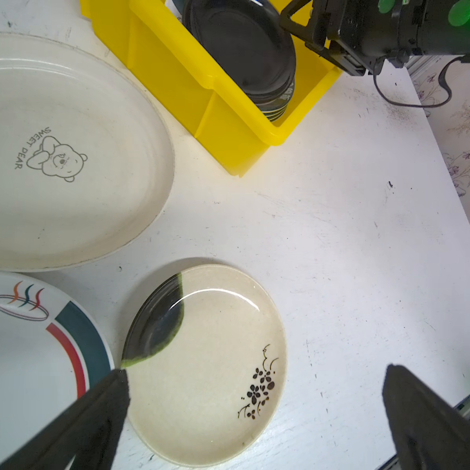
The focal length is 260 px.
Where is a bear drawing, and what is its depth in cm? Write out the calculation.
Pixel: (62, 161)
Edges: (48, 175), (65, 144)
Span in pixels = √((65 - 48)² + (175 - 144)²) = 35 px
True span ≈ 3.1 cm
Distance = focal length · true span / span in pixels = 260 · 3.1 / 35 = 23.0 cm
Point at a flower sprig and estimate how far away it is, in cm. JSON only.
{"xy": [255, 394], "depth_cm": 25.4}
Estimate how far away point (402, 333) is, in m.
0.387
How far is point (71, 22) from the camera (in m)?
0.285
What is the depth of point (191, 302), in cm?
25.4
